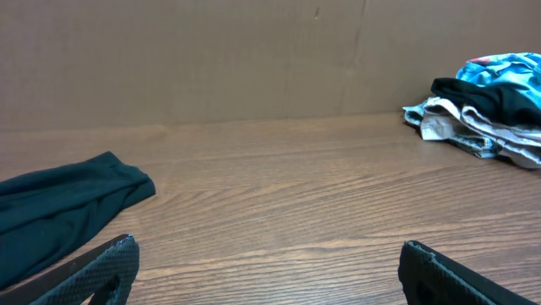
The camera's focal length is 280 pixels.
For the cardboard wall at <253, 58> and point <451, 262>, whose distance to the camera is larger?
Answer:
The cardboard wall at <253, 58>.
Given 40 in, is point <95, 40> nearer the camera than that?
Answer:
Yes.
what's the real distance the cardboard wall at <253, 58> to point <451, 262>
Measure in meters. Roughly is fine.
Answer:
0.54 m.
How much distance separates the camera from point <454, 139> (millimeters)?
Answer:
552 mm.
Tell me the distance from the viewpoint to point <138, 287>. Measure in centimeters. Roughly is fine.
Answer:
26 cm.
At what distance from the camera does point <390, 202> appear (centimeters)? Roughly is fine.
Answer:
40 cm.
